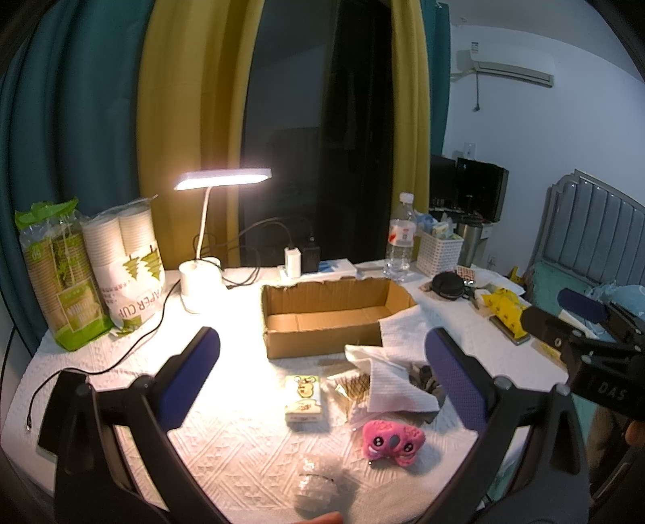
From where the picture was taken, pixel (x=120, y=334) is about 13.0 inches away.
Seen from the camera, pixel (x=332, y=173) lies at a depth of 41.9 inches.
Comparing the lit desk lamp near (x=202, y=226) with pixel (x=173, y=348), the object at greater depth is the lit desk lamp near (x=202, y=226).
